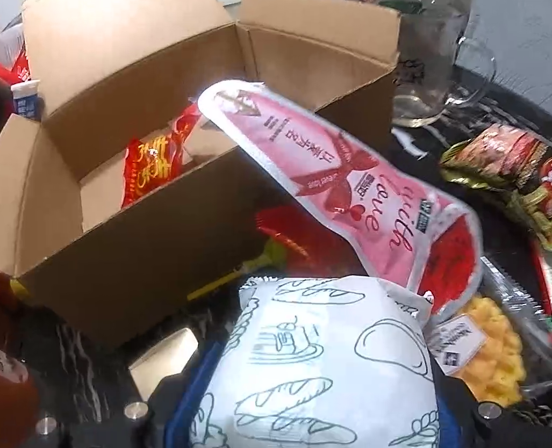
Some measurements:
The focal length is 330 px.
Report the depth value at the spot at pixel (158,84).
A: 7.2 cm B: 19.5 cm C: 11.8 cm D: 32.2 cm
D: 32.2 cm
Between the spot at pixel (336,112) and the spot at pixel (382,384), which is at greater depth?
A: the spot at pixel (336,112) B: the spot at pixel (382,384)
A: the spot at pixel (336,112)
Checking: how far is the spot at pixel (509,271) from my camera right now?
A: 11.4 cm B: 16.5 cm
B: 16.5 cm
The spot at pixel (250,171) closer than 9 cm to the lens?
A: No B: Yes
A: No
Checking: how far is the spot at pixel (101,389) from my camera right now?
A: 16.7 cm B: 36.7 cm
A: 16.7 cm
